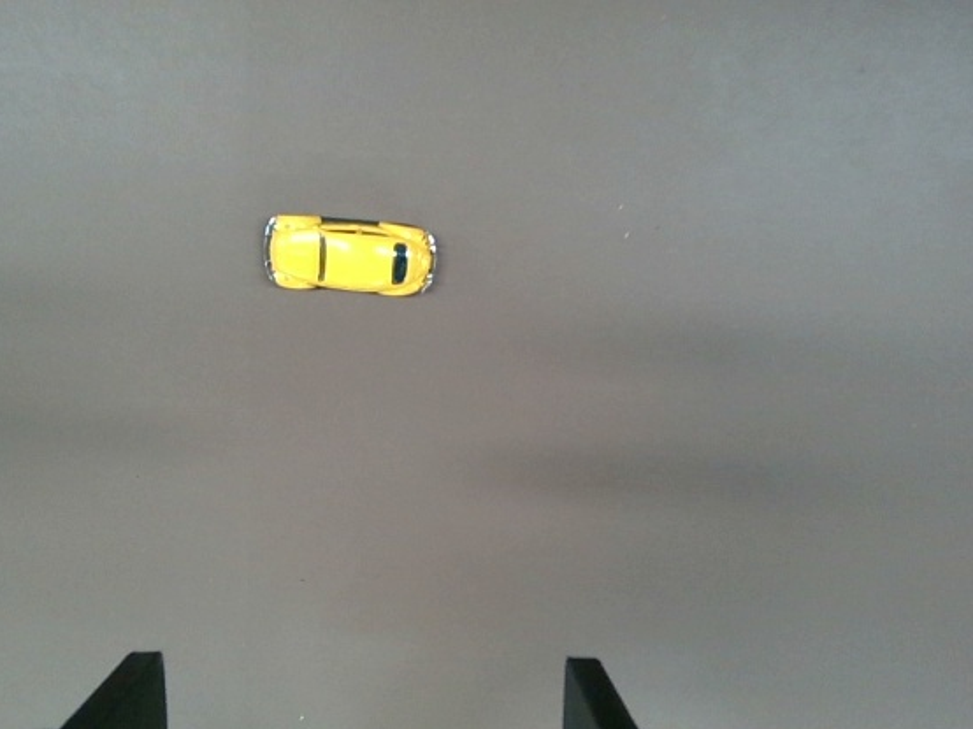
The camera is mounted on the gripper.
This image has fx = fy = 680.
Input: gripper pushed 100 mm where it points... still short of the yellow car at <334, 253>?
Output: yes
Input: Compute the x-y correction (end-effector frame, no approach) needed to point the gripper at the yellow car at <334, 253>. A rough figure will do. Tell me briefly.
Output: Slide 37 mm left and 135 mm up.
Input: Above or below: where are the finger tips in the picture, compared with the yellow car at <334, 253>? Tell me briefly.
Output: The finger tips appear below the yellow car at <334, 253> in the picture.
